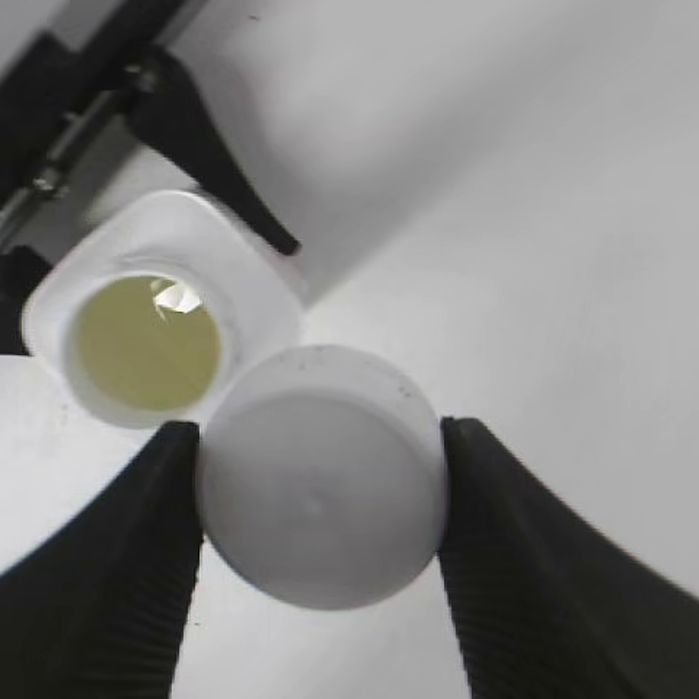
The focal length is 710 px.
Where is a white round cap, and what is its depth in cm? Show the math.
Pixel: (321, 474)
Edges: (321, 347), (321, 607)
Span in pixels = 607 - 347 = 260 px
Actual span ~ 3.9 cm
Depth = focal length * actual span / span in pixels = 710 * 3.9 / 260 = 10.7 cm
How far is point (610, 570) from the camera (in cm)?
7.6
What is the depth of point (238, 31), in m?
0.255
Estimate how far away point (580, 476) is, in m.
0.288
